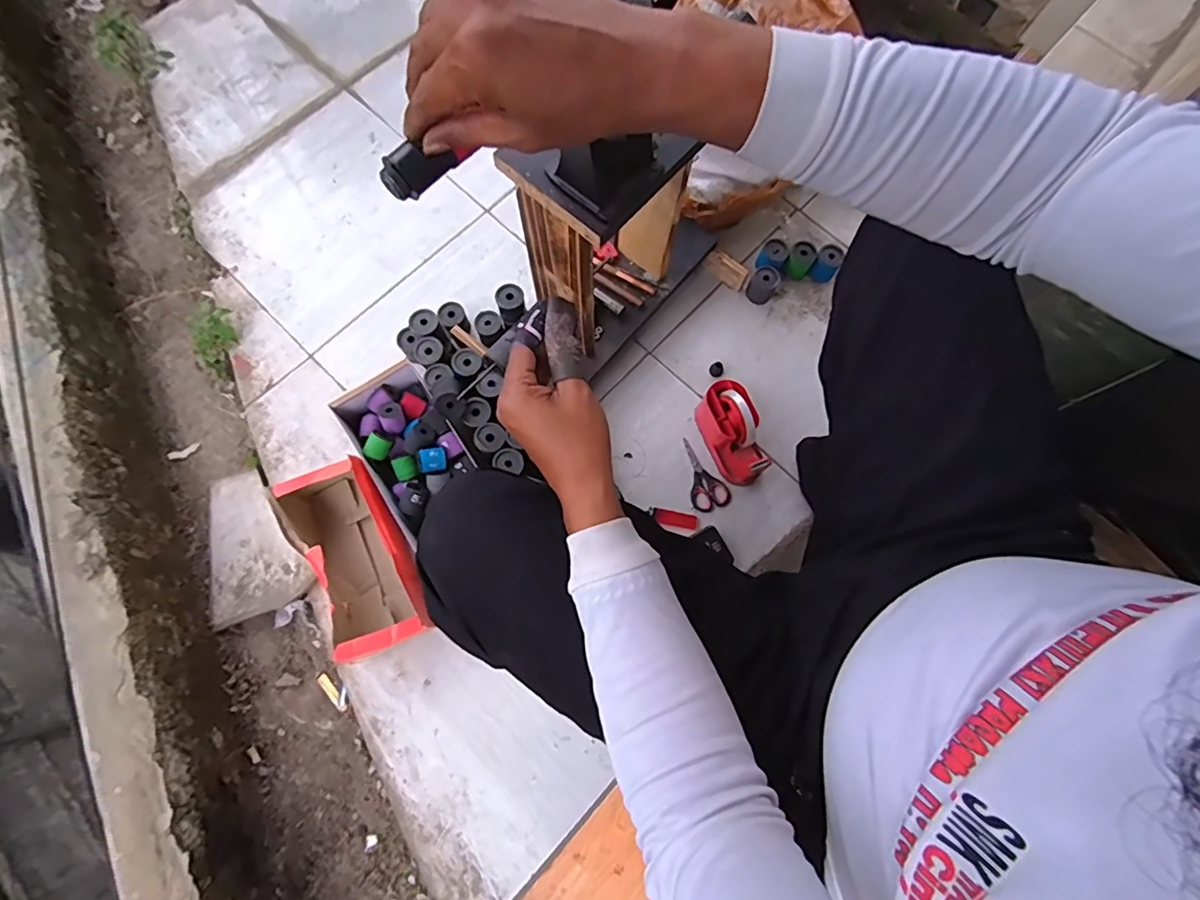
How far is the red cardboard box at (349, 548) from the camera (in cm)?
78.6
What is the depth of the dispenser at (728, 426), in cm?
84.7
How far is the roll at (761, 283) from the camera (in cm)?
94.8
